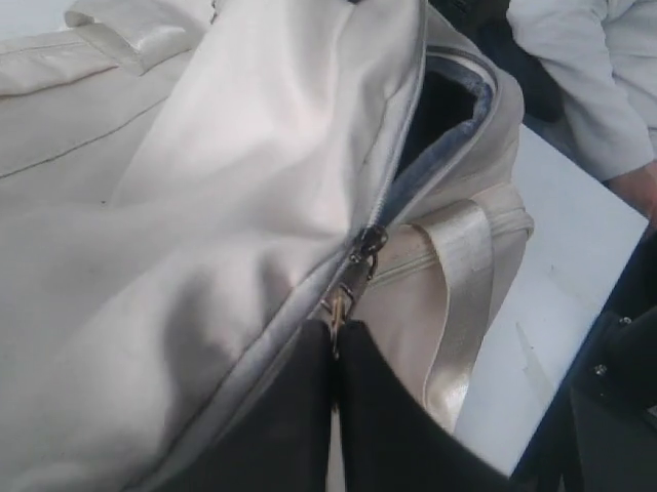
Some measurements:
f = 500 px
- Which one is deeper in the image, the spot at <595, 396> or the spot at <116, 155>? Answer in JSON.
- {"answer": "spot at <595, 396>"}
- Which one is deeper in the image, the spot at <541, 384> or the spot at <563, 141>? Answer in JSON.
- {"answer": "spot at <563, 141>"}
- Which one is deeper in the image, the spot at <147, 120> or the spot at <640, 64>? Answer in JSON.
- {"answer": "spot at <640, 64>"}
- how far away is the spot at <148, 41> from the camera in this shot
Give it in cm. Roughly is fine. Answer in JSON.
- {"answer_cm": 37}
